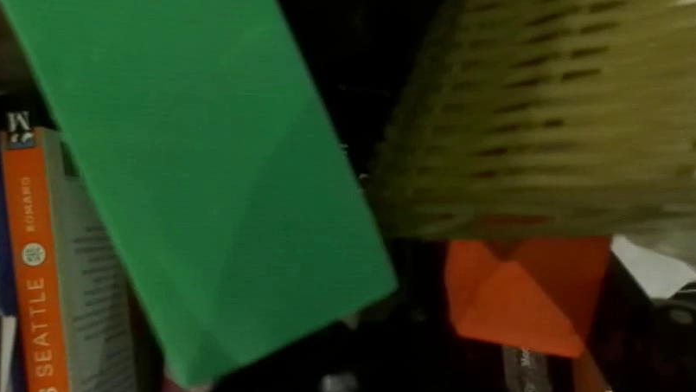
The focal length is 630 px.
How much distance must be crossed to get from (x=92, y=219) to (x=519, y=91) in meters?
0.189

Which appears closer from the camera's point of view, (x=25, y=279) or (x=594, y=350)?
(x=594, y=350)

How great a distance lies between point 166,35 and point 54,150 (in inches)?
6.34

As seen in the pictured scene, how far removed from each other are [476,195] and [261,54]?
4.6 centimetres

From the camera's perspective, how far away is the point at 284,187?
9.6 centimetres

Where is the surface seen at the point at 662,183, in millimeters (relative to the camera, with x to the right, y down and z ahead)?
(49, -2, 95)

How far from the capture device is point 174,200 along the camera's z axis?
93mm

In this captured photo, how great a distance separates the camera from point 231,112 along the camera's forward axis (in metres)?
0.095

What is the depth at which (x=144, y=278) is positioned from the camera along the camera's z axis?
9.2cm

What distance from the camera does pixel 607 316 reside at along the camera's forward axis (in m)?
0.142

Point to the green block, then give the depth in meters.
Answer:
(189,145), 0.093 meters

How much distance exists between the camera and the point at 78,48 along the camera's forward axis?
0.091 meters

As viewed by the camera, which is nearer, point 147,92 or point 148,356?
point 147,92

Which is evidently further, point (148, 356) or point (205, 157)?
point (148, 356)

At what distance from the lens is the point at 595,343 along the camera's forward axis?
0.481ft

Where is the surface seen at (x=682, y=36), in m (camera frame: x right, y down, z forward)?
(0.057, -0.027, 0.105)

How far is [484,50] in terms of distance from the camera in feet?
0.432

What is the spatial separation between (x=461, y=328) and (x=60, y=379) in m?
0.148
